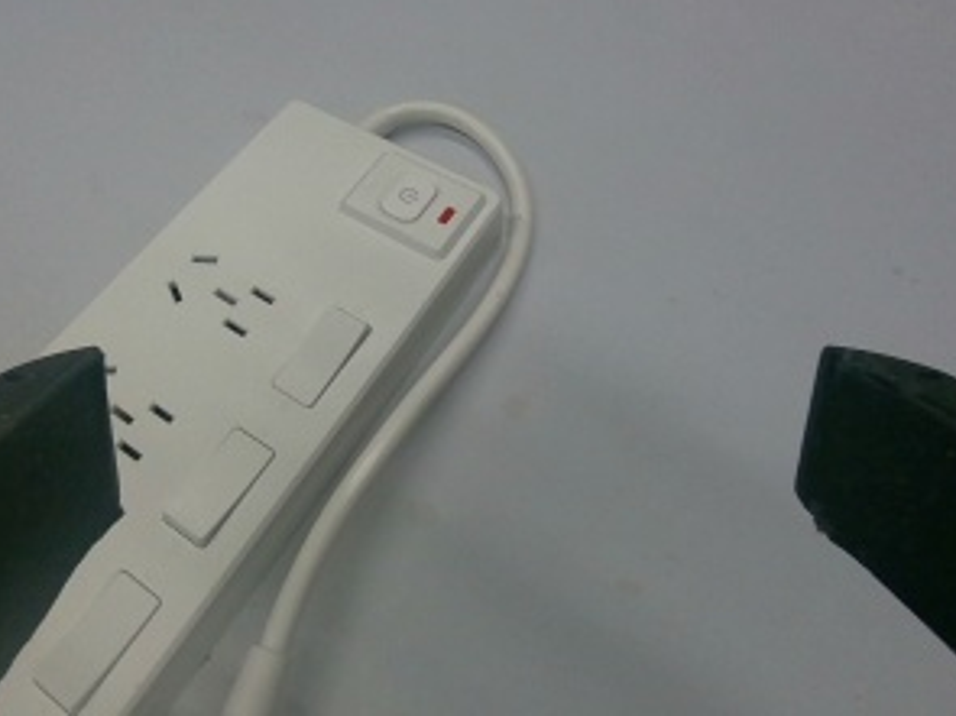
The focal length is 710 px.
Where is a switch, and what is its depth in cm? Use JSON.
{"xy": [225, 474], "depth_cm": 18.2}
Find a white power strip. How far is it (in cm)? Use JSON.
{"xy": [267, 325], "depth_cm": 20.4}
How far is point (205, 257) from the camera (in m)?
0.217
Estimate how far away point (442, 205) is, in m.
0.218
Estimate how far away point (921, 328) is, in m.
0.217
